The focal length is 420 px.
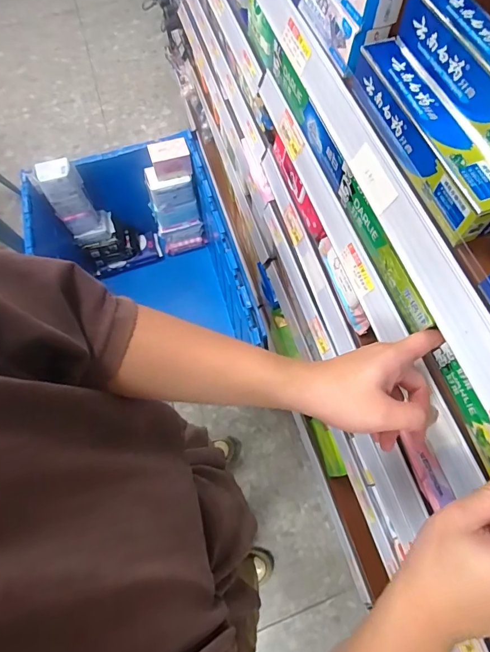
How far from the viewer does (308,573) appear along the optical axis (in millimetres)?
1470

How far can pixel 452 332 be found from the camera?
320 mm

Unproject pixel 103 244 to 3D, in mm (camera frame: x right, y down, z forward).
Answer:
(-395, -243, 1172)

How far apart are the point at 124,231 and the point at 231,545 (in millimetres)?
920

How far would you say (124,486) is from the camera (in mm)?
395

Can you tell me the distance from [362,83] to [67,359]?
0.347m

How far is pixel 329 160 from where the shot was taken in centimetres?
48.2

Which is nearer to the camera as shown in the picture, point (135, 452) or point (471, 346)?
point (471, 346)

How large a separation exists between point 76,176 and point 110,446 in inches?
31.75

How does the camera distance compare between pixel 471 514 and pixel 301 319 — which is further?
pixel 301 319

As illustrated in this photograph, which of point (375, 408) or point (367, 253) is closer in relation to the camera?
point (375, 408)

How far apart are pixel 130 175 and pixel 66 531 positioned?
95.4 centimetres

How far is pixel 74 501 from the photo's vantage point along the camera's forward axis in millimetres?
332

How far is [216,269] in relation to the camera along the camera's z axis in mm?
1289

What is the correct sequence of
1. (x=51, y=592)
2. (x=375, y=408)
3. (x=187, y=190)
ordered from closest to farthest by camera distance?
(x=51, y=592)
(x=375, y=408)
(x=187, y=190)

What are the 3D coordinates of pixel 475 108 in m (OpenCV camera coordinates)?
(0.166, -0.157, 0.268)

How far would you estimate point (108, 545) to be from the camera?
0.341 m

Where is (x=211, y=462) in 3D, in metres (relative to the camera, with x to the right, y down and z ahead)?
(-0.046, 0.188, 0.645)

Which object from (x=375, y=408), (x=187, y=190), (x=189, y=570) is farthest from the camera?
(x=187, y=190)

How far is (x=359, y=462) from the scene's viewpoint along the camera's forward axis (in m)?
0.990

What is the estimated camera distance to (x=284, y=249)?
898mm

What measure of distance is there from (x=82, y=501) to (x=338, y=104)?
1.327 ft

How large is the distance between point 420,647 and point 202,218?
1055 millimetres
